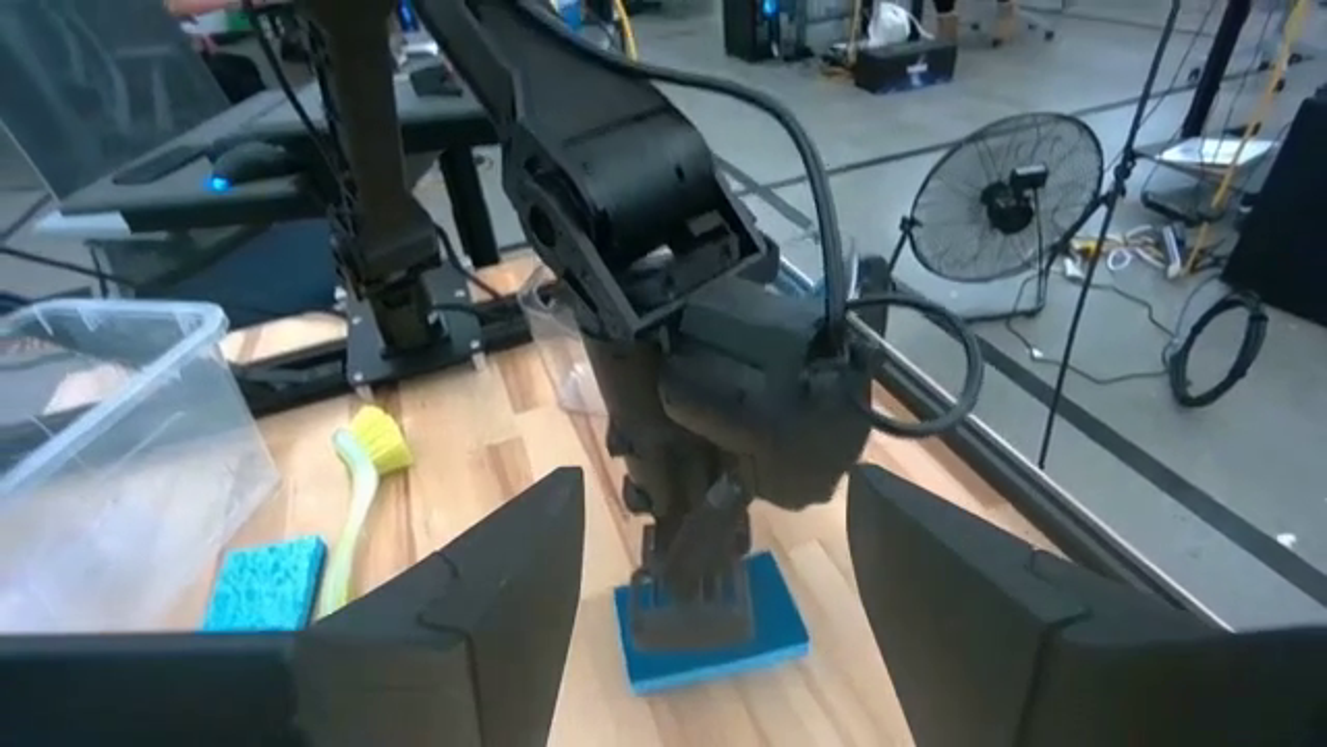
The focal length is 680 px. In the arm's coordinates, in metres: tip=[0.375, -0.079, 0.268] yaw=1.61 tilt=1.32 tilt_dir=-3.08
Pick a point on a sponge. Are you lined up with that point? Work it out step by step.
Sponge: at (772, 619)
Spot straight below the gripper: below the image
Error right in the image ≈ 0.030 m
Error up in the image ≈ 0.155 m
Image right, in the arm's axes = (cos(yaw), sin(yaw)) = (cos(1.61), sin(1.61)) = (-0.039, 0.999)
Image up, in the arm's axes = (-sin(yaw), cos(yaw)) = (-0.999, -0.039)
Move = error right × image right + error up × image up = 0.030 × (-0.039, 0.999) + 0.155 × (-0.999, -0.039) = (-0.156, 0.024) m
New position = tip + move = (0.375, -0.079) + (-0.156, 0.024) = (0.219, -0.055) m
Length of the move = √((-0.156)² + 0.024²) = 0.158 m
Lined up (within 0.02 m)? 0.158 ≥ 0.02, so no
